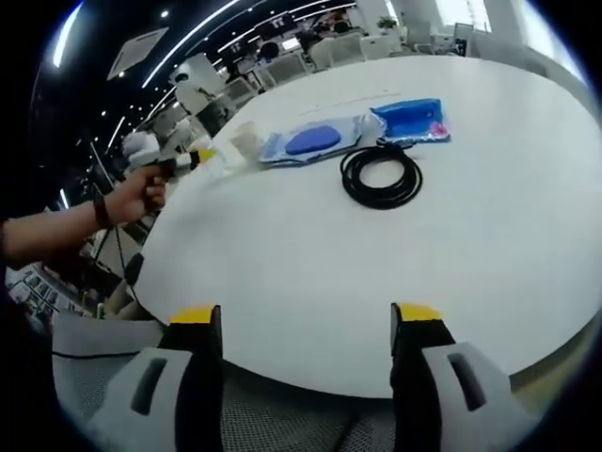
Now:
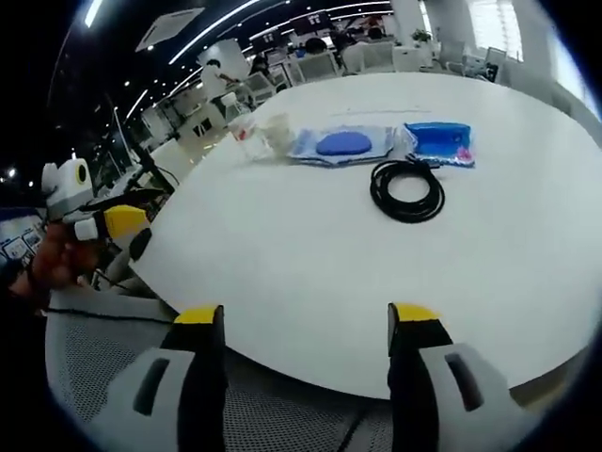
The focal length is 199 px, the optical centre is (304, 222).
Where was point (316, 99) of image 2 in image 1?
[286, 100]
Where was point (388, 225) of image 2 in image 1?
[365, 215]
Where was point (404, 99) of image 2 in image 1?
[373, 86]
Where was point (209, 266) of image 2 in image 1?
[197, 281]
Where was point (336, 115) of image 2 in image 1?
[305, 113]
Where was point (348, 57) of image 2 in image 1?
[316, 55]
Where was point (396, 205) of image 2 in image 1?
[371, 193]
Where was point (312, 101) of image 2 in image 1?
[282, 103]
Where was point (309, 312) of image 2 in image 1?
[294, 314]
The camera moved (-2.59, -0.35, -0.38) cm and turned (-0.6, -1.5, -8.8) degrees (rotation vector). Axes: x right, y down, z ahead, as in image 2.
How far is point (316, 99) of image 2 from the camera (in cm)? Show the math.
Match in image 1: (286, 100)
Lens distortion: too large to triangulate
Depth by eye ≈ 65.4 cm
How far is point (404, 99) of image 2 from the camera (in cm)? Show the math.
Match in image 1: (373, 86)
Lens distortion: too large to triangulate
Depth by eye ≈ 45.9 cm
